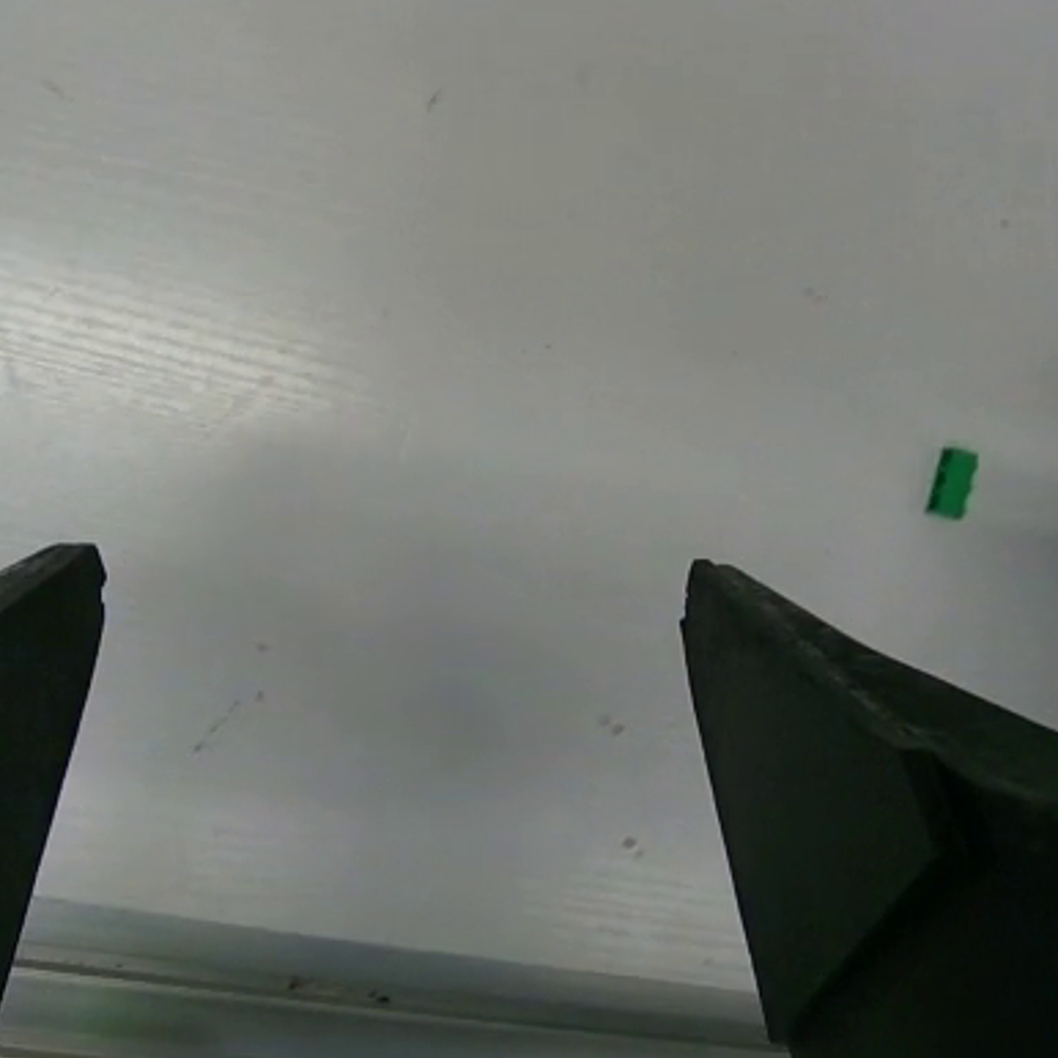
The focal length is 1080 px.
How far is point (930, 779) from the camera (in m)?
0.077
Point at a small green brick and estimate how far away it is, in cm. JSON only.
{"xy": [957, 464], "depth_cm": 36.9}
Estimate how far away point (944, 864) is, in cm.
7.5
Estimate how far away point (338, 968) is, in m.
0.347
